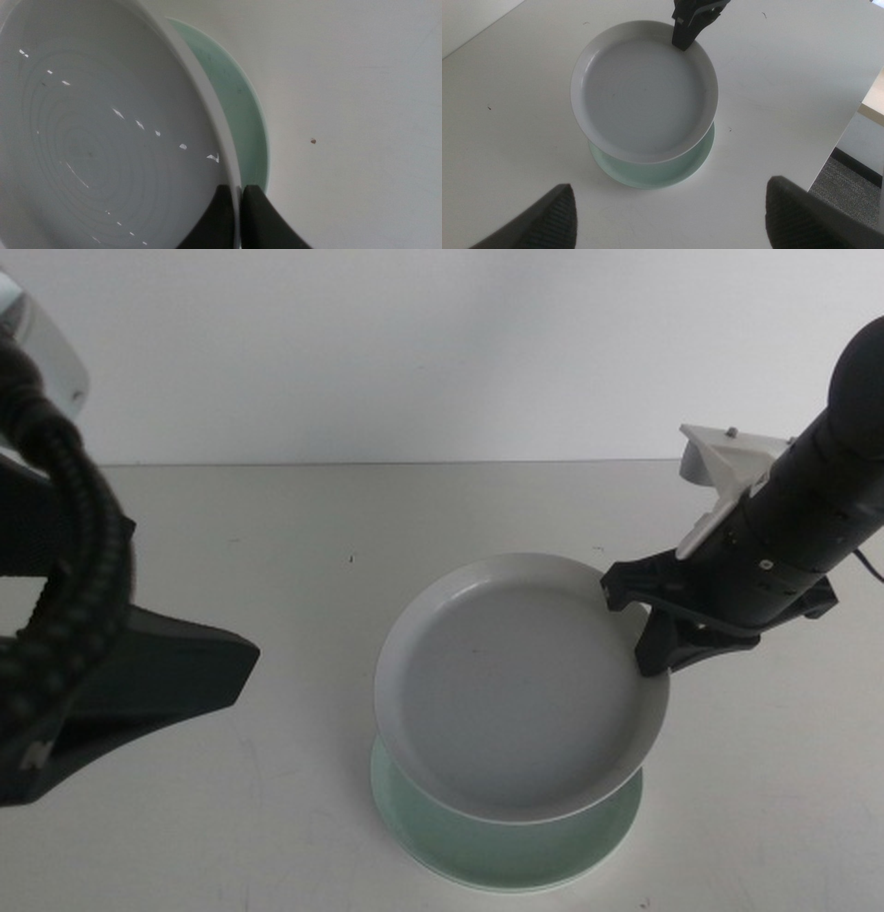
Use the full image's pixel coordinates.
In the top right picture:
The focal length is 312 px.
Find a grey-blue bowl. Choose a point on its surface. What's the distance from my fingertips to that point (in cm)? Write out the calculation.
Where the fingertips would meet: pixel (673, 206), depth ≈ 11.9 cm
Grey-blue bowl: pixel (644, 91), depth ≈ 39.4 cm
Forward = object depth - fingertip depth = 39.4 - 11.9 = 27.5 cm
Right of the fingertips ≈ -2.7 cm
Down from the fingertips ≈ -7.3 cm
Total distance = √(forward² + right² + down²) = √(27.5² + (-2.7)² + (-7.3)²) = 28.6 cm
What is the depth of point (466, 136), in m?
0.49
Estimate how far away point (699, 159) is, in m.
0.43
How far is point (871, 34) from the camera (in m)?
0.57
